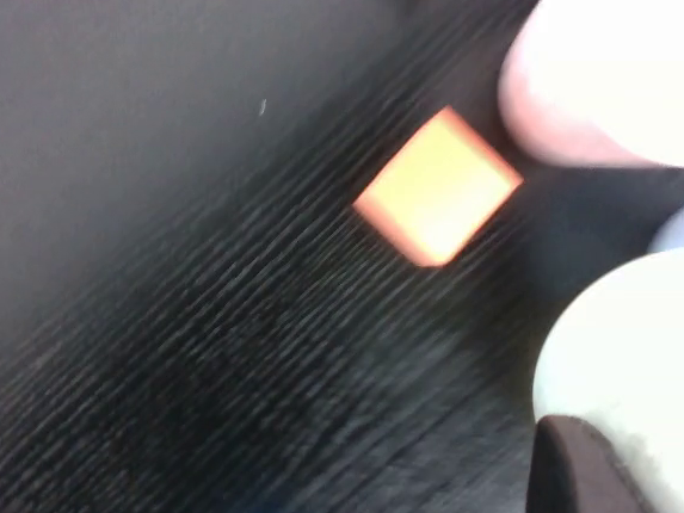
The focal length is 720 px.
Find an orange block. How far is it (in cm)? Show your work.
Pixel: (447, 181)
Edges: (398, 154), (478, 228)
Apparent size = sqrt((478 - 398)^2 + (228 - 154)^2) = 109 px
Real size ≈ 3.8 cm
Distance from the camera = focal length * real size / apparent size = 720 * 3.8 / 109 = 25.1 cm
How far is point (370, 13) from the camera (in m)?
0.297
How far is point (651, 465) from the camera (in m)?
0.098
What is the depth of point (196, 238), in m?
0.295
